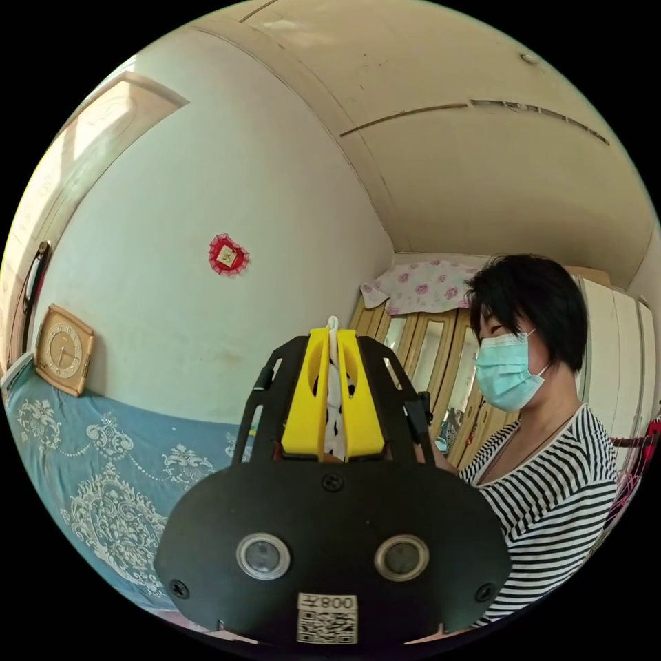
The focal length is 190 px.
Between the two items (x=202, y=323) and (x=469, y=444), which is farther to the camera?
(x=469, y=444)

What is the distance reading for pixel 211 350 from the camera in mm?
1327

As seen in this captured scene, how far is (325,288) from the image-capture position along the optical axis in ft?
7.134

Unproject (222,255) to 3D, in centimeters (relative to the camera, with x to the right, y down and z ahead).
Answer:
(-82.5, -59.6, 122.4)

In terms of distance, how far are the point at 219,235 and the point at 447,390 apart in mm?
2534

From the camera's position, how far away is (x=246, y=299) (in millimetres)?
1477

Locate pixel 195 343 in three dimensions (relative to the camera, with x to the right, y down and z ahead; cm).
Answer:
(-101.7, 5.9, 121.7)

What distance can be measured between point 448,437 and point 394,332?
1.374m

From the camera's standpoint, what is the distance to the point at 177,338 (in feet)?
3.616

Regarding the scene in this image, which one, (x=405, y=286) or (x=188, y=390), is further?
(x=405, y=286)

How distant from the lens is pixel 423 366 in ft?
6.674

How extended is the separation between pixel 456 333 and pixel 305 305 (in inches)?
67.59

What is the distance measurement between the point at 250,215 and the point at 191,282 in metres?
0.708

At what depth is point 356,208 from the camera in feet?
7.425

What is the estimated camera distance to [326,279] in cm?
215.9

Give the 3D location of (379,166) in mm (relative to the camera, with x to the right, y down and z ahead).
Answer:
(599, -2161, 1862)

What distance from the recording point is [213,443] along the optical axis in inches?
43.11

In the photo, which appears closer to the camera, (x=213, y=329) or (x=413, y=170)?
(x=213, y=329)

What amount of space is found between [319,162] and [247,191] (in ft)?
3.324

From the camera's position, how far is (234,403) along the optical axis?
5.131 ft

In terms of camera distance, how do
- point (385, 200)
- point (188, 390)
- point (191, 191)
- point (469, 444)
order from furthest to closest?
point (385, 200) > point (469, 444) > point (188, 390) > point (191, 191)

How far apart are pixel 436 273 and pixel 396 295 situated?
2.016 feet

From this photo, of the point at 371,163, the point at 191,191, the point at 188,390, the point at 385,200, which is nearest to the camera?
the point at 191,191
